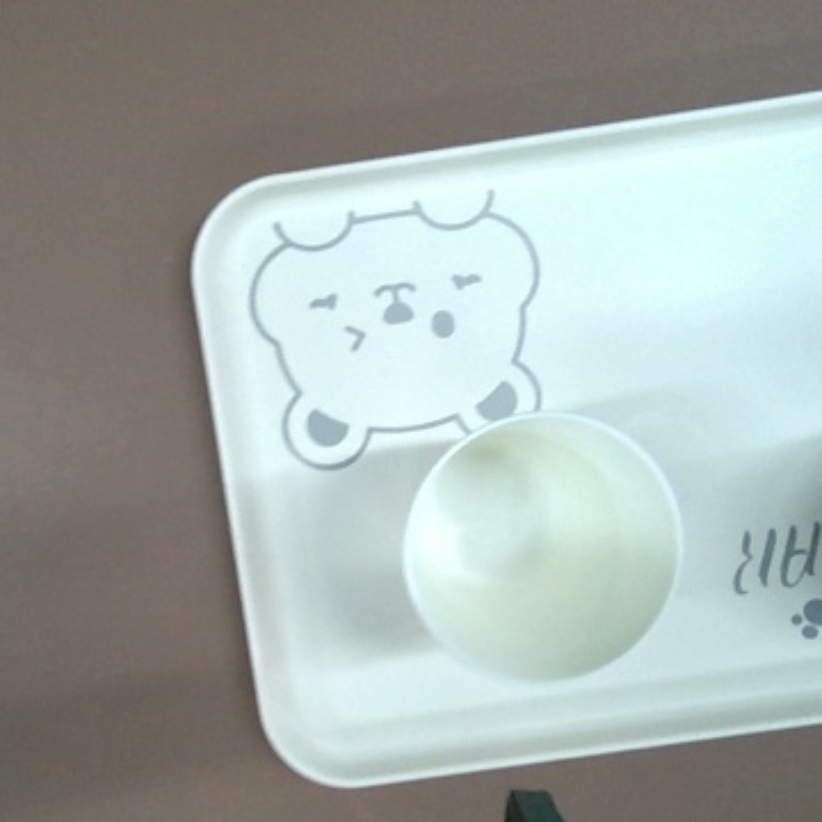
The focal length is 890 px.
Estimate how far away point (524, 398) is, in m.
0.320
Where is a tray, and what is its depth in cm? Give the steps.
Pixel: (766, 286)
Endpoints: (600, 129), (688, 739)
Size in the image = sqrt((688 - 600)**2 + (739 - 129)**2) = 616 px
Actual size ~ 22.4 cm
Distance = focal length * actual size / size in the image = 890 * 22.4 / 616 = 32.4 cm
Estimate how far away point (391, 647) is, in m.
0.330
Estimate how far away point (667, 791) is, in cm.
33.6
